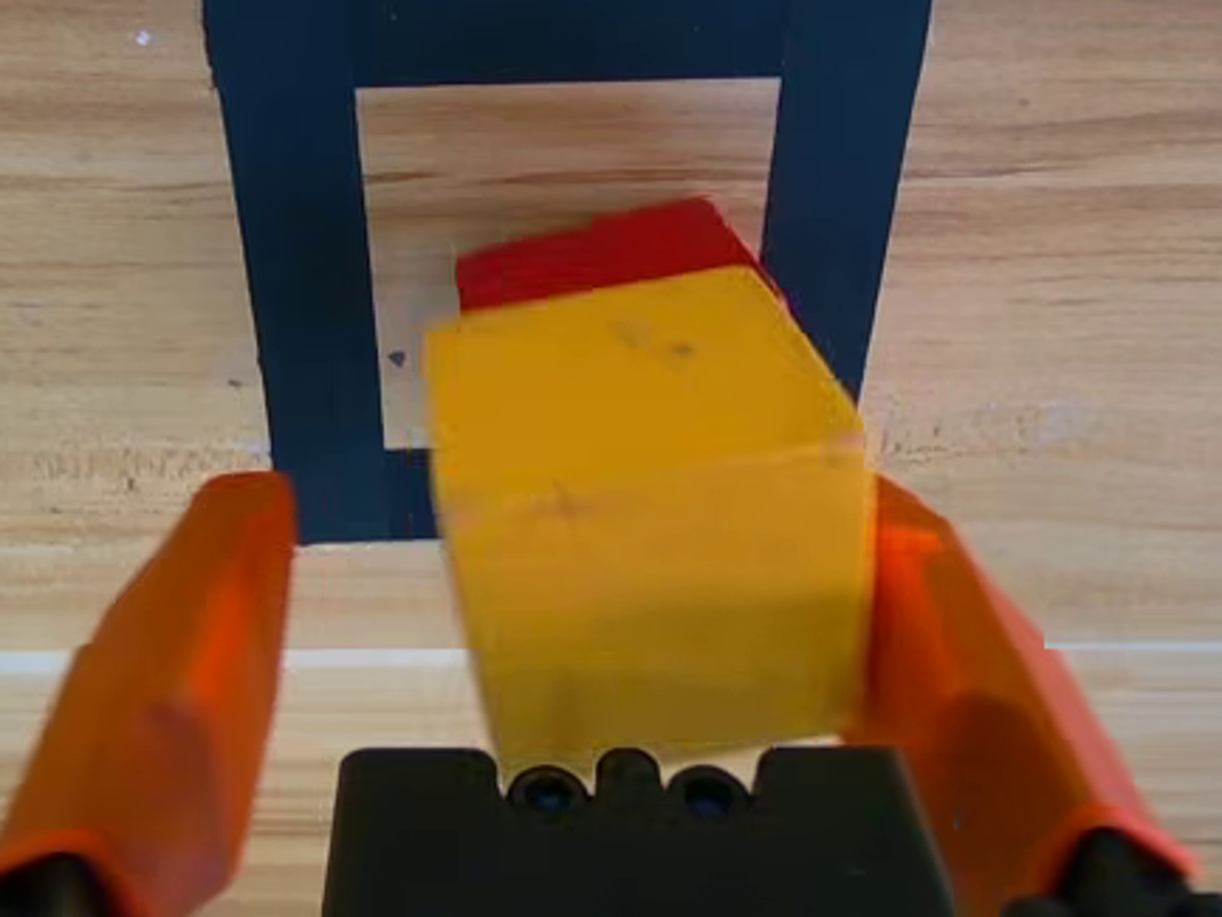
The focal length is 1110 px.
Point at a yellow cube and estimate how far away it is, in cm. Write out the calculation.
Pixel: (712, 481)
Opposite edges: (450, 554), (870, 484)
Size in pixels = √((870 − 450)² + (554 − 484)²) = 426 px
Actual size ≈ 4.2 cm
Depth = focal length × actual size / size in pixels = 1110 × 4.2 / 426 = 10.9 cm
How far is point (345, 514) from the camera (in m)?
0.20
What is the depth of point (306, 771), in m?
0.24
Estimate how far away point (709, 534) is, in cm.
11.1
